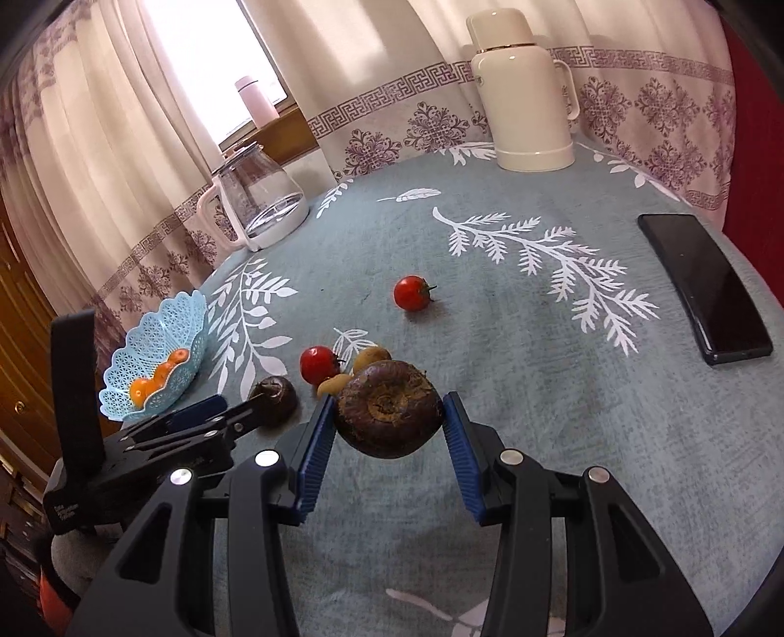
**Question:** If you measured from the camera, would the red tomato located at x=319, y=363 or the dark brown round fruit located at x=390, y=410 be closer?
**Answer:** the dark brown round fruit

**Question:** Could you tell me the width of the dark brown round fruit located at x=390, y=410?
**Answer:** around 38 millimeters

